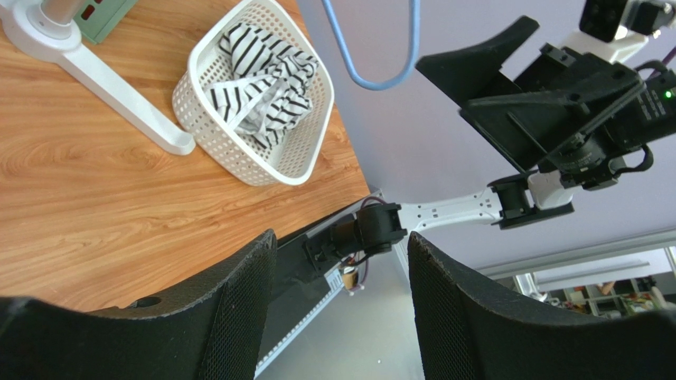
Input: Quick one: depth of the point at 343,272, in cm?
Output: 68.5 centimeters.
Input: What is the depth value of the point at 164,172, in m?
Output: 0.435 meters.
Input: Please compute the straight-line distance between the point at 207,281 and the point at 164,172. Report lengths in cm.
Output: 39.9 centimeters.
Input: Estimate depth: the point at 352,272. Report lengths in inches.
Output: 27.8 inches.
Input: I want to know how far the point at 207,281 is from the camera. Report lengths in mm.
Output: 89 millimeters.
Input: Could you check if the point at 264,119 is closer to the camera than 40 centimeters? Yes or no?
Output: No.
